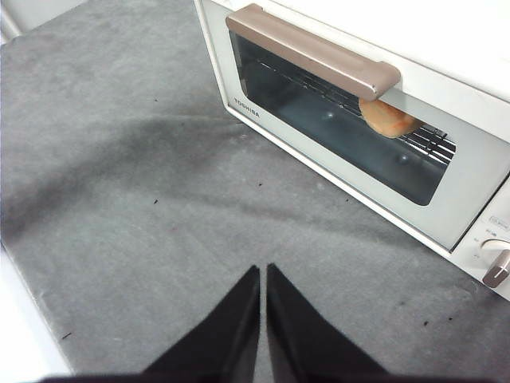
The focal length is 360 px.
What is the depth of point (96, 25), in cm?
64.8
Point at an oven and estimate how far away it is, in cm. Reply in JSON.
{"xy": [291, 53], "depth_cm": 25.7}
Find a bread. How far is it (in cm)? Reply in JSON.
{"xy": [385, 119], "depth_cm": 28.8}
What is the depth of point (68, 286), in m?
0.375
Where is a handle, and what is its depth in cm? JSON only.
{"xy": [365, 77], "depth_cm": 21.9}
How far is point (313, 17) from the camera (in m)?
0.255
